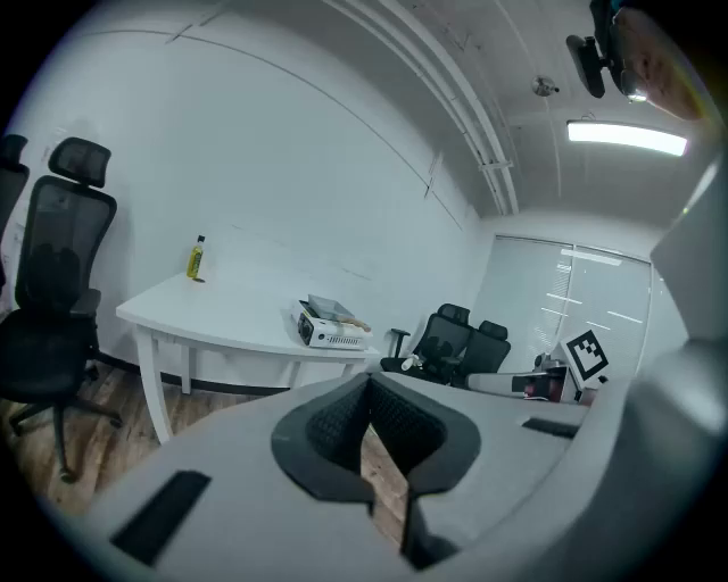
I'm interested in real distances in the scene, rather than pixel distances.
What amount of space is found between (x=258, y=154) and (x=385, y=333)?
5.866 feet

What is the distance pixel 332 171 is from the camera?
1.051m

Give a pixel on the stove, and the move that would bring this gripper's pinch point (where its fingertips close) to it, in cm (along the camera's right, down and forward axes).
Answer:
[330, 330], offset (-13.0, 8.6, 48.6)

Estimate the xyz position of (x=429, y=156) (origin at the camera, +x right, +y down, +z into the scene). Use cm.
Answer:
(69.2, -145.0, 149.8)

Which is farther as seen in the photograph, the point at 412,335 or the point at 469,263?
the point at 469,263

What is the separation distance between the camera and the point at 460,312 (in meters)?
1.687

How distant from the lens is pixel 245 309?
665mm

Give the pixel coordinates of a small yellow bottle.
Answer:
(196, 259)

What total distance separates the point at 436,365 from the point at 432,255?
1207 millimetres

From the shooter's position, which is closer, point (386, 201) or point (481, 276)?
point (386, 201)

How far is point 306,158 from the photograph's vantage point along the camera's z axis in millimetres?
934

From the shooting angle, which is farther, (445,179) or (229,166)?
(445,179)

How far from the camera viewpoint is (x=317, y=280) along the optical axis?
1196 mm

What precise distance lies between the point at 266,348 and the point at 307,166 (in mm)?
1112

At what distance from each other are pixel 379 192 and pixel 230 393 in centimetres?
201.3

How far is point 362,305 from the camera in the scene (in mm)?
1465

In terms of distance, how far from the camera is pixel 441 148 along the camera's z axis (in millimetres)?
1572

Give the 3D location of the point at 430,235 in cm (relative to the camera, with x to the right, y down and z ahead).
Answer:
(71.5, -60.4, 175.3)

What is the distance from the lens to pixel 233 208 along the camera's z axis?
79.7cm
